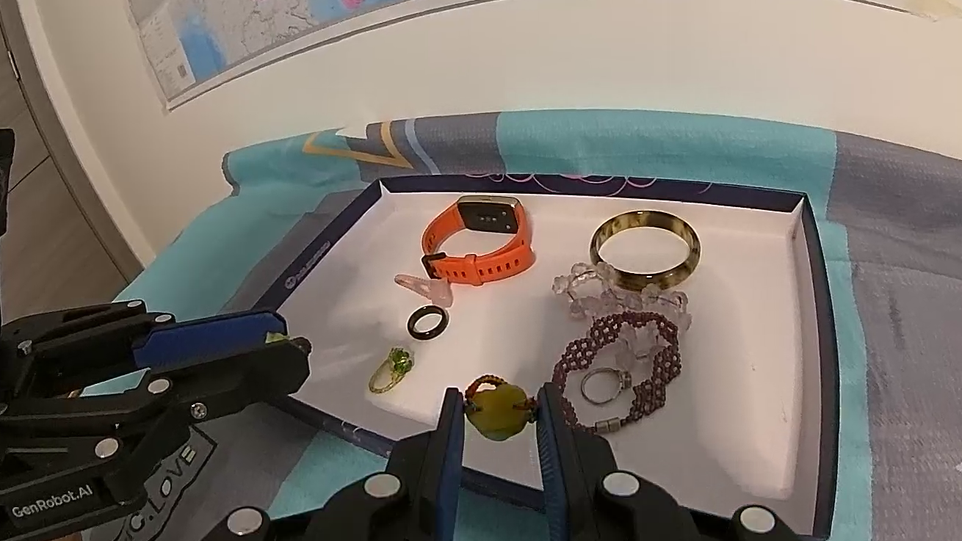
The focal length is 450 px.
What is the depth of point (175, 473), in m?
0.200
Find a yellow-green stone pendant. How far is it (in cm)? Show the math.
Location: (498, 418)
Edge pixels: (464, 393), (526, 424)
Size in the image = √((526 - 464)² + (424 - 393)²) = 69 px
Real size ≈ 1.9 cm
Depth = focal length · real size / size in the image = 450 · 1.9 / 69 = 12.4 cm
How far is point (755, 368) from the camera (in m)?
0.175
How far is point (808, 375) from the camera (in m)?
0.160
